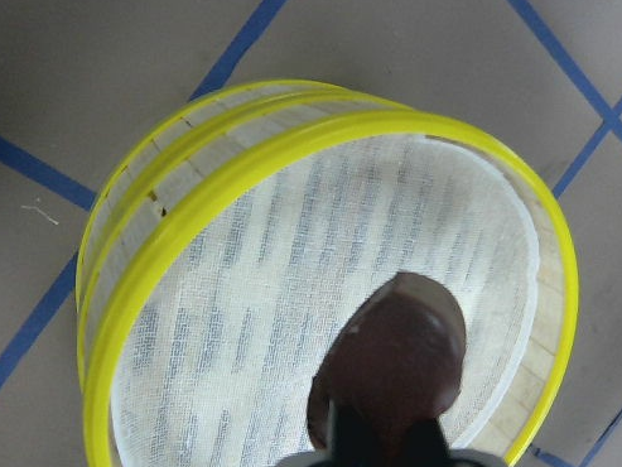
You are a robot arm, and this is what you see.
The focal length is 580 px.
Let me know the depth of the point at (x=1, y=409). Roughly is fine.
316 millimetres
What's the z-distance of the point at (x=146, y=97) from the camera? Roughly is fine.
289 millimetres
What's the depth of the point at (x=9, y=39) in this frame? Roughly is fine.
260 millimetres
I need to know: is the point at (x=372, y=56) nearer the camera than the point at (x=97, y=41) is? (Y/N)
N
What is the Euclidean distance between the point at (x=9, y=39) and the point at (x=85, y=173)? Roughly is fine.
67 millimetres
